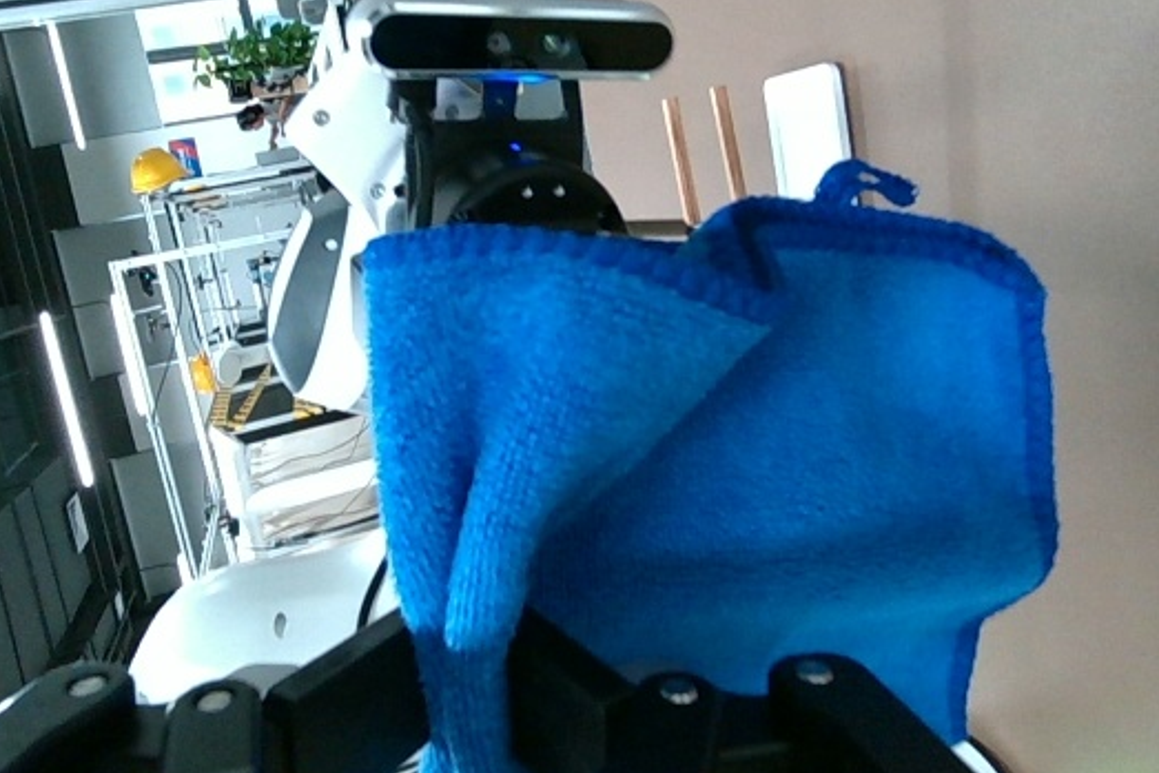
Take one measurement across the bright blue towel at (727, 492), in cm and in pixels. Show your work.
Physical size: about 11.2 cm
Edge pixels: (389, 537), (1050, 450)
Size in pixels = sqrt((1050 - 389)^2 + (537 - 450)^2) = 667 px
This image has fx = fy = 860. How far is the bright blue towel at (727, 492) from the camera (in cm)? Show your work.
Depth = focal length * physical size / size in pixels = 860 * 11.2 / 667 = 14.4 cm
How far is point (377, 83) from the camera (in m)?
0.330
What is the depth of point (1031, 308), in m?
0.142
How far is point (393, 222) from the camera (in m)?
0.348
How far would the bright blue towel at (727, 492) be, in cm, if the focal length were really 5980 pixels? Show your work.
Depth = focal length * physical size / size in pixels = 5980 * 11.2 / 667 = 100.4 cm
